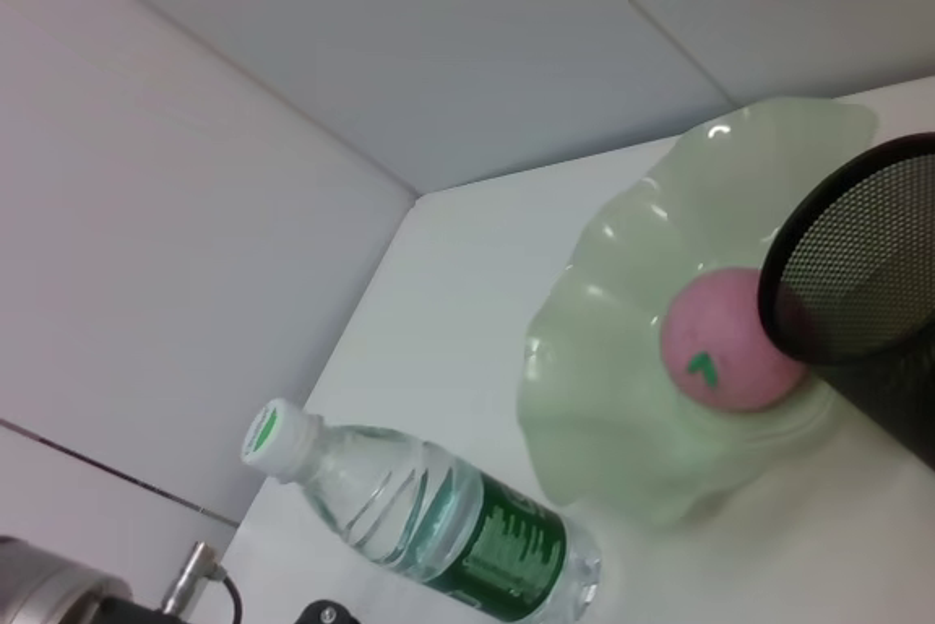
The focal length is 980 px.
Question: Please identify which of the bottle and the pale green fruit plate is nearest the camera.
Answer: The bottle

Question: how big is the bottle lengthwise
(Unit: inches)
Answer: Around 7.0in

Question: The bottle less wide than 1.1in? Yes or no?
Answer: No

